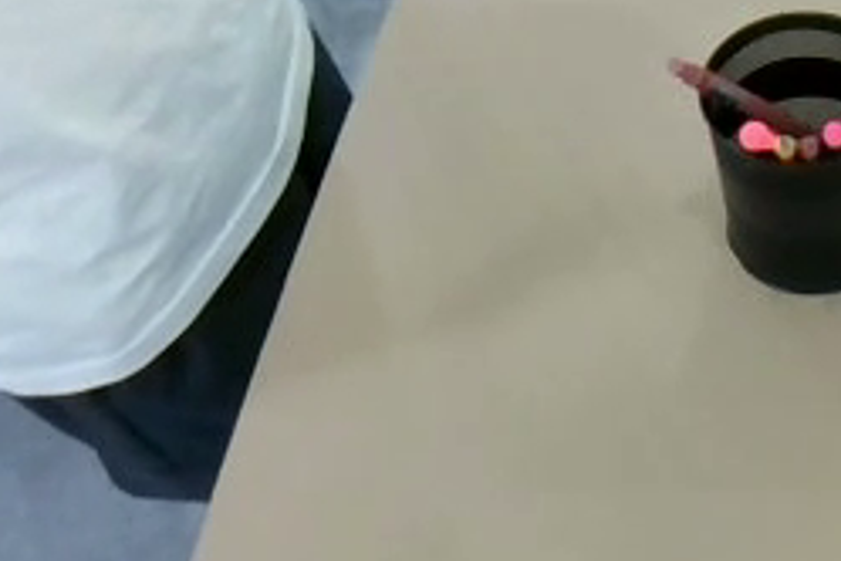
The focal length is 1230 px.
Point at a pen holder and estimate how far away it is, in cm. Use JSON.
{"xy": [812, 224], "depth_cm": 49.8}
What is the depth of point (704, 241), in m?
0.57
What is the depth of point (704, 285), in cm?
56.6
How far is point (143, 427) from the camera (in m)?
0.78
